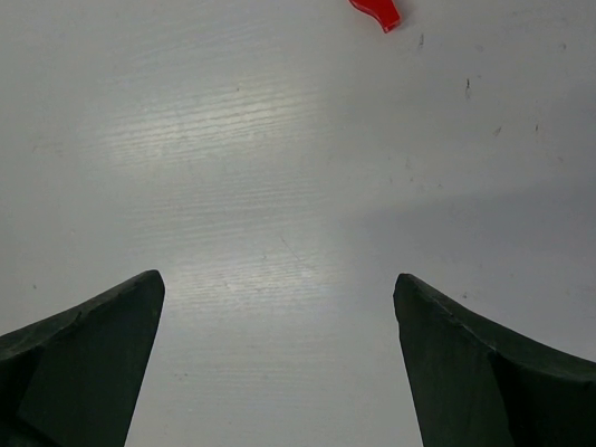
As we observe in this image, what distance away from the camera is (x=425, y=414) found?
0.368ft

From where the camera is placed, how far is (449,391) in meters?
0.095

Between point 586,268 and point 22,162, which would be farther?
point 22,162

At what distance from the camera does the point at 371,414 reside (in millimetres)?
303

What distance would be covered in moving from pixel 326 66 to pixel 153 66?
112 mm

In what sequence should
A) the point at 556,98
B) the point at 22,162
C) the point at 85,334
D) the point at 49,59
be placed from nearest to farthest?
the point at 85,334 < the point at 556,98 < the point at 49,59 < the point at 22,162

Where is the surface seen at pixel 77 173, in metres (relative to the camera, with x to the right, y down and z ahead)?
(-0.158, -0.036, 0.311)

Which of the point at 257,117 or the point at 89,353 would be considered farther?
the point at 257,117

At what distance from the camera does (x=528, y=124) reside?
0.242 metres

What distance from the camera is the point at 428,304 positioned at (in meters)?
0.111

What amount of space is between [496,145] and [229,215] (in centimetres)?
16.8

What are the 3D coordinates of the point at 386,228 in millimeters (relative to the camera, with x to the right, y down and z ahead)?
(55, 3, 272)

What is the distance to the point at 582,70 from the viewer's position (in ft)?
0.757

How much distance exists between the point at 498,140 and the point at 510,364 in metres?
0.203

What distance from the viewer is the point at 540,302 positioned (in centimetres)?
26.1

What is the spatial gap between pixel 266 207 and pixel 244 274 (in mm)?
50

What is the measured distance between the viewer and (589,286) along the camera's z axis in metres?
0.253

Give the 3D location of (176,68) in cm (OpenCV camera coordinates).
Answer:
(-7.7, -9.8, 27.8)

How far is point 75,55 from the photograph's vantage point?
29.1cm

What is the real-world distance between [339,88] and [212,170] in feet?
0.316

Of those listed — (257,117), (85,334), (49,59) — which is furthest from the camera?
(49,59)

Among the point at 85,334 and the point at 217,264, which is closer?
the point at 85,334

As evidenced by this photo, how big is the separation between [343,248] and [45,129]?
8.92 inches
